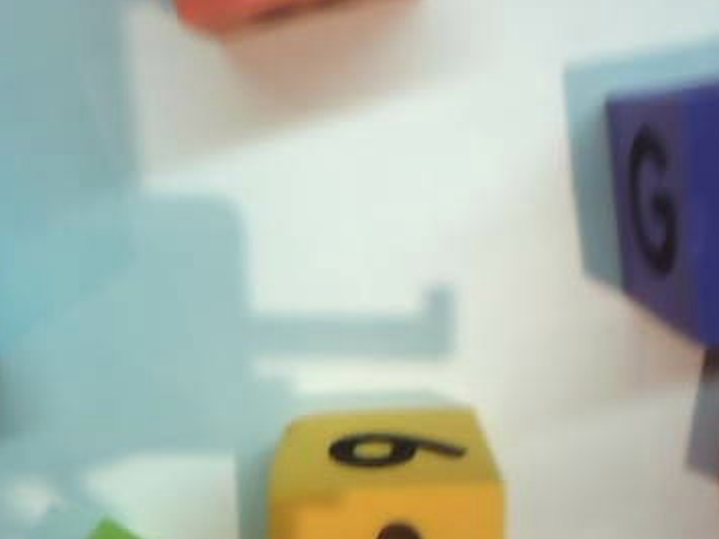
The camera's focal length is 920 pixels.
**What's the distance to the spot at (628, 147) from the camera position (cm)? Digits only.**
20.8

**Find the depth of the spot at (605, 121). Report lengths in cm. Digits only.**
22.4

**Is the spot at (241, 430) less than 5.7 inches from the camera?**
Nope

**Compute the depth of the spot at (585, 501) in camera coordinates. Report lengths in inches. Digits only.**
9.5

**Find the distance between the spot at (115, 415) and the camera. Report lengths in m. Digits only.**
0.235

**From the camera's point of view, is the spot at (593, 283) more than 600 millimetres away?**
Nope

